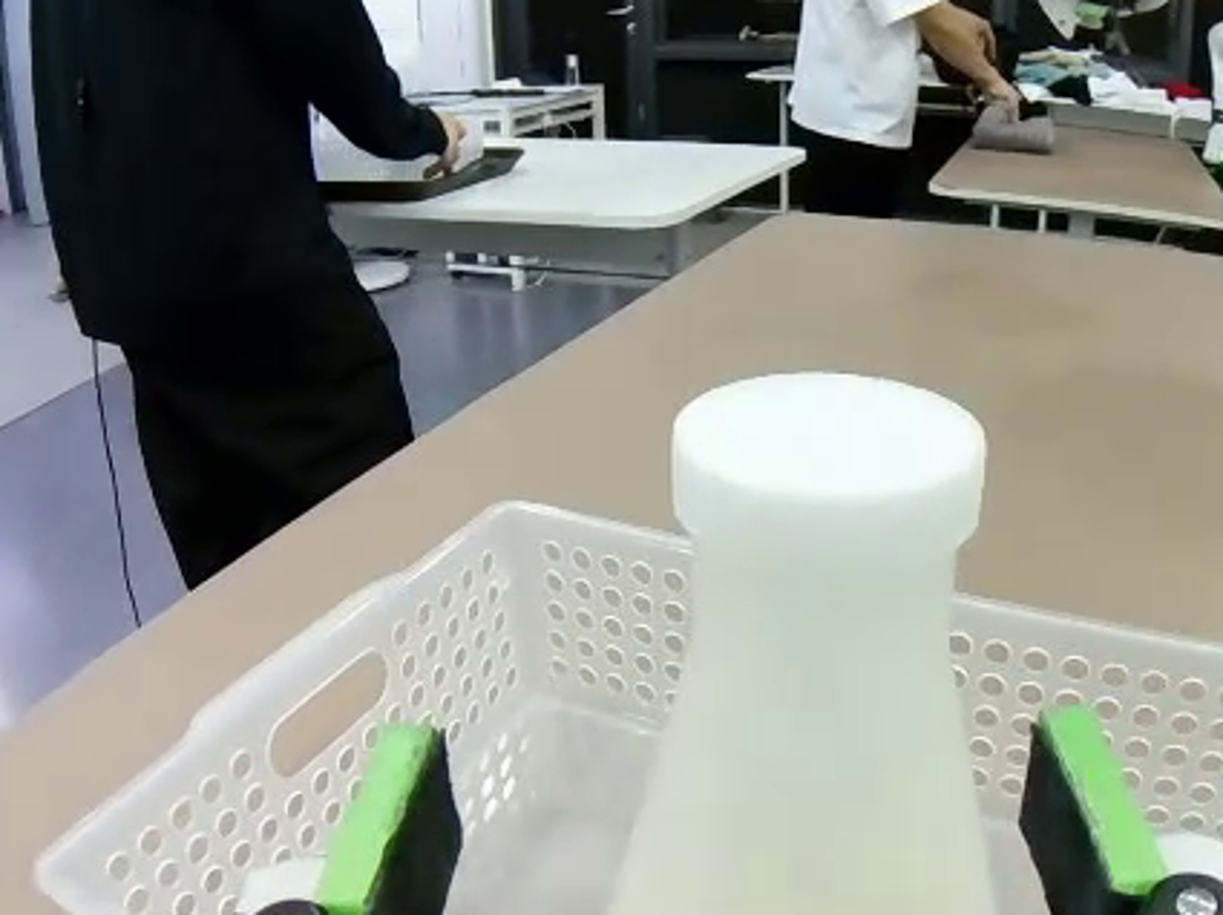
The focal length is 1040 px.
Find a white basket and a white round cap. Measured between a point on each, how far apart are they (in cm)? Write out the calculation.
White basket: at (533, 637), depth ≈ 36.6 cm
White round cap: at (861, 461), depth ≈ 15.8 cm
Difference across the image ≈ 11.3 cm
Depth difference = 36.6 − 15.8 = 20.8 cm
Total distance = √(difference across the image² + depth difference²) = √(11.3² + 20.8²) = 23.7 cm
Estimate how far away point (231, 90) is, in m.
0.966
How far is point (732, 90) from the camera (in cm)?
500.0
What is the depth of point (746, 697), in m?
0.166
